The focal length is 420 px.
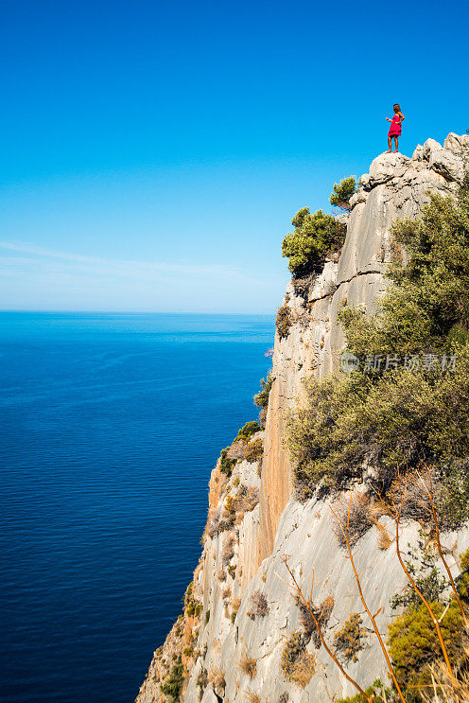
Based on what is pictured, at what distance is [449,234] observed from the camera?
56.3ft

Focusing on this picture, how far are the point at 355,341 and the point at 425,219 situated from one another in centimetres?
608

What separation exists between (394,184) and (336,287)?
577 centimetres

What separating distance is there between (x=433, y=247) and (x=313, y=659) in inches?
640

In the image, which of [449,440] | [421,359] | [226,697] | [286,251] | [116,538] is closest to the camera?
[449,440]

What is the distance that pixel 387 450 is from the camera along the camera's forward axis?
593 inches

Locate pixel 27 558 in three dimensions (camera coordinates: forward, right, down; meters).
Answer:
(54.57, -26.84, 26.96)

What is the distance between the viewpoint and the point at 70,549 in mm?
57001

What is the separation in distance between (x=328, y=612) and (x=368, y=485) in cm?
460

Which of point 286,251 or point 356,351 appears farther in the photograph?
point 286,251

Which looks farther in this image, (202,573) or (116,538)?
(116,538)

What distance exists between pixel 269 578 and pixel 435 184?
19.7 meters

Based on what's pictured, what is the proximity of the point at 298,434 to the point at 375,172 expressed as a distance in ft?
45.1

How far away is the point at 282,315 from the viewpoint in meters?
27.2

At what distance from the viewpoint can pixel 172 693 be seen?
2804 cm

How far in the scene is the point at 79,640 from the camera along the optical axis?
43169mm

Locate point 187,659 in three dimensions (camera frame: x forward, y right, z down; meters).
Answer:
(30.07, -3.37, 22.32)

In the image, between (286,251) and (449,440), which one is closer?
(449,440)

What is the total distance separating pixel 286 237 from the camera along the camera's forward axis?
1056 inches

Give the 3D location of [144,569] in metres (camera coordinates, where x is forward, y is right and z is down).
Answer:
(54.21, -11.67, 28.21)

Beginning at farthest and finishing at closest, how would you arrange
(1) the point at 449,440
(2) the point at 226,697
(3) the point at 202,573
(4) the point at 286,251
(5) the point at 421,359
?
(3) the point at 202,573 > (4) the point at 286,251 > (2) the point at 226,697 > (5) the point at 421,359 > (1) the point at 449,440

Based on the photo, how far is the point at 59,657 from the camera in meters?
41.2

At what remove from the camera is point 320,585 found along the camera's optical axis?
1544 centimetres
